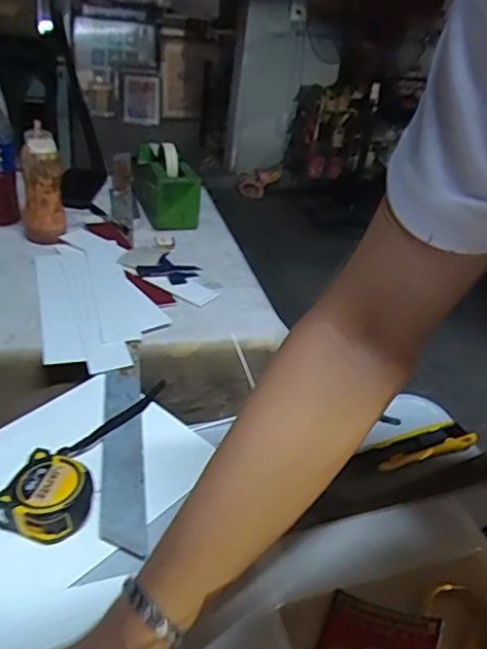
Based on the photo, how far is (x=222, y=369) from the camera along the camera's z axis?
75.2 cm

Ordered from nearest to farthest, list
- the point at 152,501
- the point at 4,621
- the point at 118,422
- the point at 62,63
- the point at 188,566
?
the point at 188,566
the point at 4,621
the point at 152,501
the point at 118,422
the point at 62,63

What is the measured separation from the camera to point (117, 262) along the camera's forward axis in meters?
0.847

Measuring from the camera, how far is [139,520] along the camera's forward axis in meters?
0.488

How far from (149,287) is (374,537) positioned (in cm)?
46.5

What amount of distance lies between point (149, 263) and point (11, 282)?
19.6 cm

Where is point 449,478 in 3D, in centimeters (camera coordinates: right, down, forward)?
(20.6, 15.5, 57.6)

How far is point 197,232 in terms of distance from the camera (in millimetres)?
1015

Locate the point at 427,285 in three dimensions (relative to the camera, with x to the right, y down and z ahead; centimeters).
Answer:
(10.4, -2.2, 32.8)

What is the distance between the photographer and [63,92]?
240.6 cm

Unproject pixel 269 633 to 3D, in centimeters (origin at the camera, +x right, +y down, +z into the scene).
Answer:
(1.9, 22.7, 41.9)

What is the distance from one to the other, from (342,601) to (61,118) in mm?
2350

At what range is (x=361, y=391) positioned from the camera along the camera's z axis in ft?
1.177

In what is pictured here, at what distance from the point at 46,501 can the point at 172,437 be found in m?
0.150

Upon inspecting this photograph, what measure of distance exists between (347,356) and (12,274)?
629 millimetres

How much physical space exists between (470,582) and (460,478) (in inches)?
4.96

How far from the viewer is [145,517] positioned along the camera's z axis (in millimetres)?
495

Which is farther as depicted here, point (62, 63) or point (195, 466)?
point (62, 63)

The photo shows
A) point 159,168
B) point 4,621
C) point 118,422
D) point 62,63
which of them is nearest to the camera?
point 4,621

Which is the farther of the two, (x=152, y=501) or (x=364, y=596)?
(x=152, y=501)

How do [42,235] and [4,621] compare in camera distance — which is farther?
[42,235]

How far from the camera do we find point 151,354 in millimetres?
692

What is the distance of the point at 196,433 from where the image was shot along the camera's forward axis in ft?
1.911
